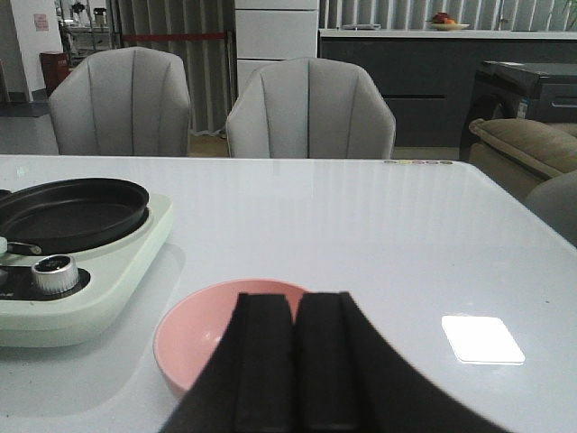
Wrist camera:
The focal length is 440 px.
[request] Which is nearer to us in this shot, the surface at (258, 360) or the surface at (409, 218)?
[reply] The surface at (258, 360).
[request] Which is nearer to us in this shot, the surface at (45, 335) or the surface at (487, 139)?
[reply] The surface at (45, 335).
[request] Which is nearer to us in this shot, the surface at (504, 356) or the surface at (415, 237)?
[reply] The surface at (504, 356).
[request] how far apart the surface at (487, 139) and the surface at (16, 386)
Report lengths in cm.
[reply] Around 164.3 cm.
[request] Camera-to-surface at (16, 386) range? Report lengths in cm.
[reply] Around 34.9 cm.
